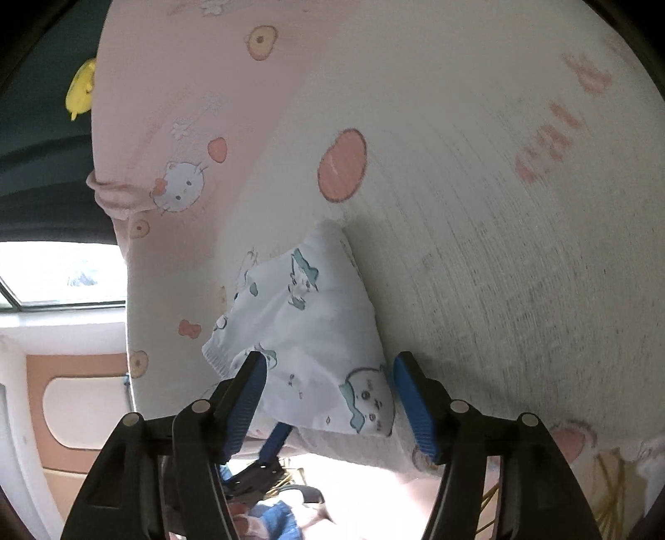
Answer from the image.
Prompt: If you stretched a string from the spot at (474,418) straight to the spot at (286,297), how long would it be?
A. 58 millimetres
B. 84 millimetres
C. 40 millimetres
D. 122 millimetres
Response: D. 122 millimetres

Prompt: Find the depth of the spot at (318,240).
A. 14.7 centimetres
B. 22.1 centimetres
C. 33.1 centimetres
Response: A. 14.7 centimetres

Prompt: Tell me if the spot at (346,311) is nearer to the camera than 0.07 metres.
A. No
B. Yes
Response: A. No

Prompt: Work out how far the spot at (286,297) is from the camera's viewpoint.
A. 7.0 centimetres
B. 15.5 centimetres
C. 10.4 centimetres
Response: B. 15.5 centimetres

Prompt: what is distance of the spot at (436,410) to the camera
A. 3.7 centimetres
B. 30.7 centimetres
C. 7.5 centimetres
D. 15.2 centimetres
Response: C. 7.5 centimetres

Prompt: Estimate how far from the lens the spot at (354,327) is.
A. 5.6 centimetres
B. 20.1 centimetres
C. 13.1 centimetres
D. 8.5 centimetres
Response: C. 13.1 centimetres

